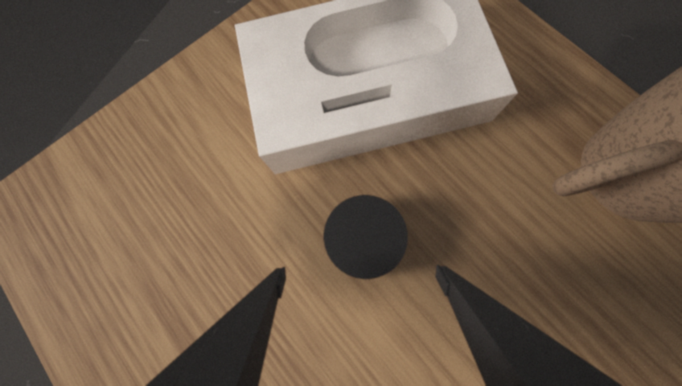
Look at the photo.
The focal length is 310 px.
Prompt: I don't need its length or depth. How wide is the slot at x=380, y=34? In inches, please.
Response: around 2 inches

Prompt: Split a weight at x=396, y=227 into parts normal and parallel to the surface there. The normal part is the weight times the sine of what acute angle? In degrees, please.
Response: around 90 degrees

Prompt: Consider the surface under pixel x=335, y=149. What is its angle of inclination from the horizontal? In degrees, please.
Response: around 90 degrees

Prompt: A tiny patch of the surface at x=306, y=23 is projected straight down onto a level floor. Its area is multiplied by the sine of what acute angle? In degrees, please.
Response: around 89 degrees

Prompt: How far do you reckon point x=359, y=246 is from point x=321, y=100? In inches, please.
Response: around 3 inches

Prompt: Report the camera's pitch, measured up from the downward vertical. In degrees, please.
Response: around 14 degrees

